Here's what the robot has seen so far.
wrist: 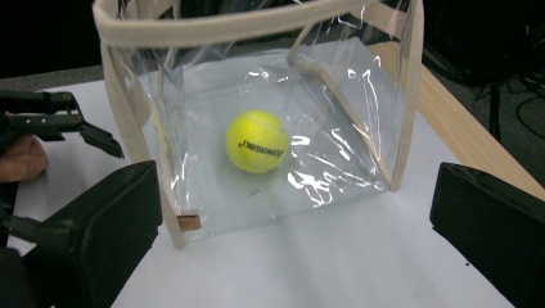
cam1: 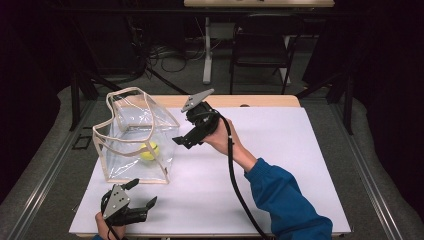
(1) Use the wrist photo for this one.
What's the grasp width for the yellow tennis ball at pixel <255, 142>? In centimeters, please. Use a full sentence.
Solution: The physical width of the yellow tennis ball at pixel <255, 142> comes out to 6.7 centimeters.
